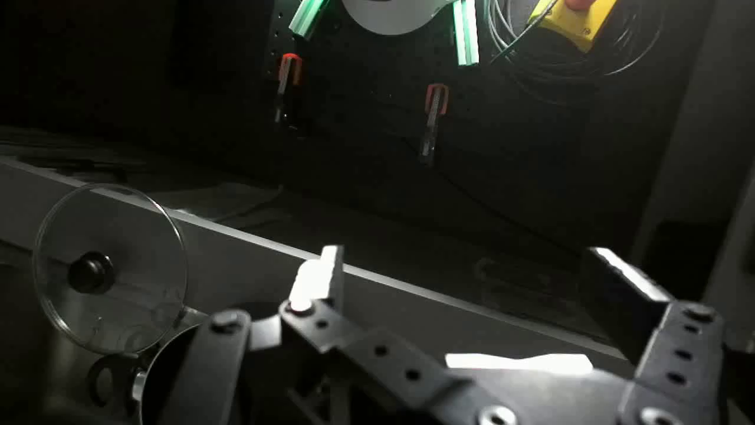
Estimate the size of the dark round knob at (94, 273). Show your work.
Actual span: about 5.5 cm
Edge pixels: (68, 273), (113, 273)
Span in the image = 113 - 68 = 45 px
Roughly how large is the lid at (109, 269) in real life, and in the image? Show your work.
Actual span: about 25.1 cm
Edge pixels: (109, 183), (109, 353)
Span in the image = 353 - 183 = 170 px
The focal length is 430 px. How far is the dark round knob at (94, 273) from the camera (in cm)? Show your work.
Depth = focal length * actual span / span in the image = 430 * 5.5 / 45 = 52.6 cm
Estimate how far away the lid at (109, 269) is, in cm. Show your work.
Depth = focal length * actual span / span in the image = 430 * 25.1 / 170 = 63.5 cm
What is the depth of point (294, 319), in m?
0.110
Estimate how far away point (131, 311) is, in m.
0.638
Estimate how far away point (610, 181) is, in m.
0.737
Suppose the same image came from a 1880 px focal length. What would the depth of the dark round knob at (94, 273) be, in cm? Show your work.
Depth = focal length * actual span / span in the image = 1880 * 5.5 / 45 = 229.8 cm
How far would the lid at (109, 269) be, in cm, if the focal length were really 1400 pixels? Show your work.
Depth = focal length * actual span / span in the image = 1400 * 25.1 / 170 = 206.7 cm
